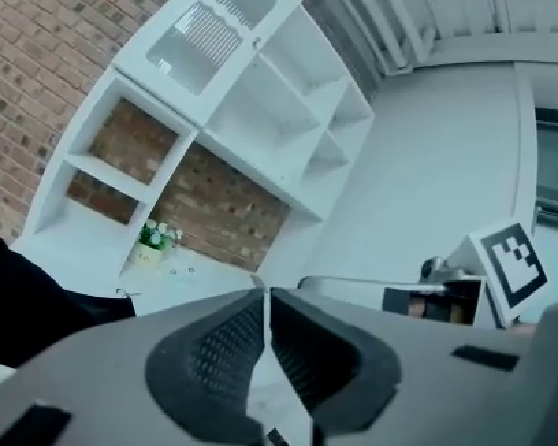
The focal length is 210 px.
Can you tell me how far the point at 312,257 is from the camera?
1292 mm

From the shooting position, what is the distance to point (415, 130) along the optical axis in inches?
44.95

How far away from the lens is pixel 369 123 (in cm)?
102.1

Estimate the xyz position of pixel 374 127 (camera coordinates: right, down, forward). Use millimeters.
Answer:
(722, -687, 1364)

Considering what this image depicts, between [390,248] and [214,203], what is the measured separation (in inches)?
37.52

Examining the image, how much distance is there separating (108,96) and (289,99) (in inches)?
24.95

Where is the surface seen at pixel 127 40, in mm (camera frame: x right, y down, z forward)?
(-587, -684, 485)

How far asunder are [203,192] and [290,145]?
458 millimetres

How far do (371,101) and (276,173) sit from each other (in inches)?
47.66

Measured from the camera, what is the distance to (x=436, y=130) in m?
1.039

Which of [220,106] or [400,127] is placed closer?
[220,106]

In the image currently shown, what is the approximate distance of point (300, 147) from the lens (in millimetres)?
847

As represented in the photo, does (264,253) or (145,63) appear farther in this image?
(264,253)

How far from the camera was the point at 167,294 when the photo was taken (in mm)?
622

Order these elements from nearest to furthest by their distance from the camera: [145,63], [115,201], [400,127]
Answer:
[145,63]
[115,201]
[400,127]

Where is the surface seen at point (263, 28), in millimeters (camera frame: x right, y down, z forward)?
(-44, -631, 492)

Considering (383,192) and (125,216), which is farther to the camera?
(383,192)

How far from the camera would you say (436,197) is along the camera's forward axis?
3.179 feet

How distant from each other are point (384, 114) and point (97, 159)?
175.3 centimetres

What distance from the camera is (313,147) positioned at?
0.812 meters

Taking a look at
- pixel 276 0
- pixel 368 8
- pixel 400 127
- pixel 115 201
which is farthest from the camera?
pixel 400 127

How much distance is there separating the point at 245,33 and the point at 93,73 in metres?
0.598

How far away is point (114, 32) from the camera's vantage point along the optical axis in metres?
0.440
